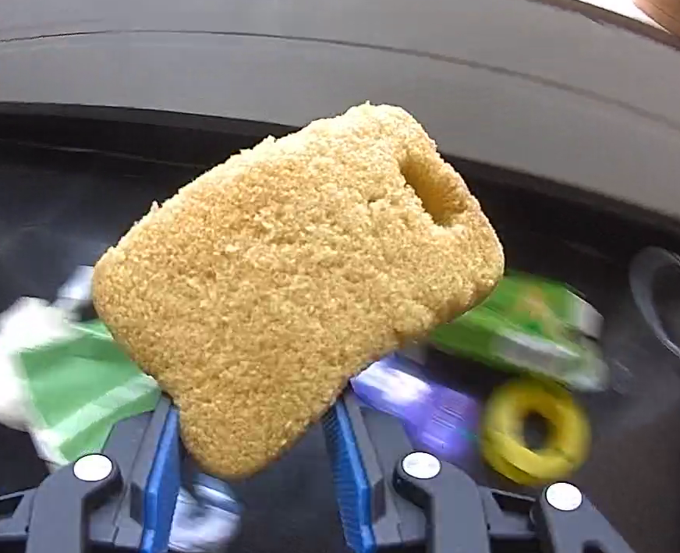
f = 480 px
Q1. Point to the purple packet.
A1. x=419, y=405

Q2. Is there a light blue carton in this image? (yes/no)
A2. No

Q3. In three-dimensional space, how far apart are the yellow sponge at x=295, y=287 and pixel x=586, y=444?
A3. ~9.7 inches

